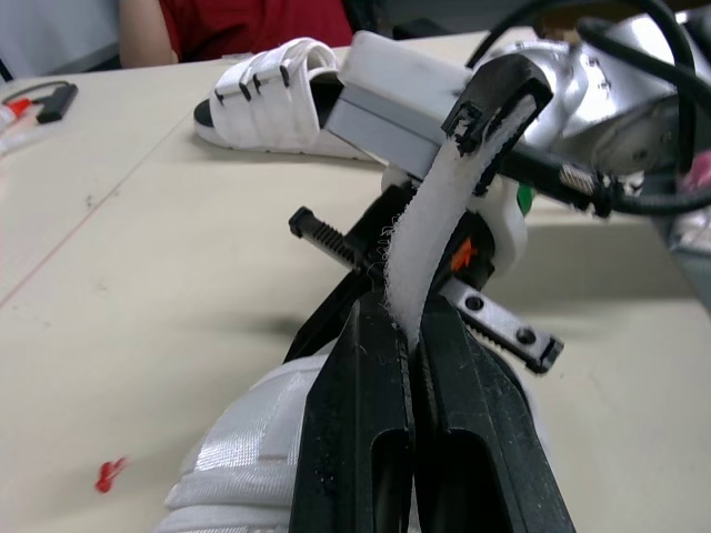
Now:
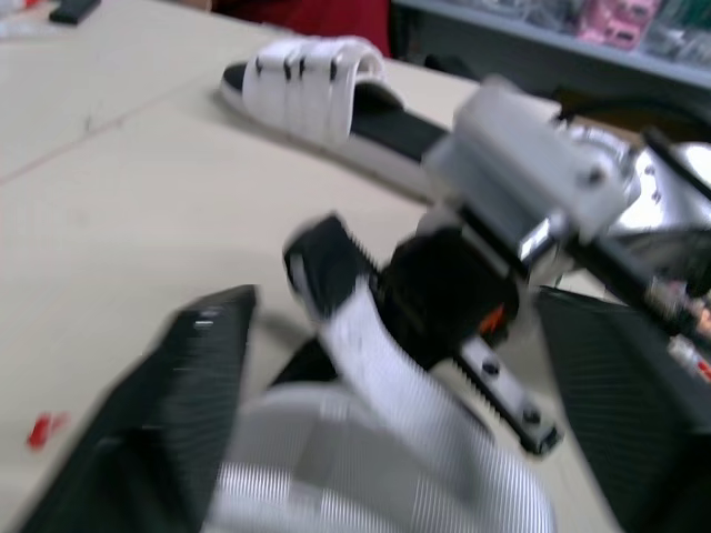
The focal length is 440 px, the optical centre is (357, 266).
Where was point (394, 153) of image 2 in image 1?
hidden
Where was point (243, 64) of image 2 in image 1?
[207, 99]
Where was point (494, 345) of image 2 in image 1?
[478, 283]
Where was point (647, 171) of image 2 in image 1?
[591, 63]
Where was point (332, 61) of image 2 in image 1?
[281, 67]
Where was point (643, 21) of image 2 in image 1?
out of view
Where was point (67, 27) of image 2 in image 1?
[54, 123]
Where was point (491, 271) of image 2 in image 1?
hidden
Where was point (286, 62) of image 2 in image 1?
[241, 83]
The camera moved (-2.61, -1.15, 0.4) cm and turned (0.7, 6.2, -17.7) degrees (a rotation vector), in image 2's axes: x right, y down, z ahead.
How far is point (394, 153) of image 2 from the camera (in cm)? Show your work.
Match in image 1: hidden, so can't triangulate
Depth ≈ 33.1 cm
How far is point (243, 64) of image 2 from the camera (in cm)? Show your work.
Match in image 1: (207, 99)
Lens distortion: small
Without the rotation = (207, 99) rotated by (-0.7, -6.2, 17.7) degrees = (214, 53)
Shift in x = 214 − 243 = -29 px
Pixels from centre = 214 − 357 = -143 px
Depth = (focal length × move right − pixels from centre × move ahead) ÷ shift = (440 × (-2.61) − (-143) × 0.4) ÷ (-29) = (-1148.4 − (-57.2)) ÷ (-29) = -1091.2 ÷ (-29) = 37.6 cm
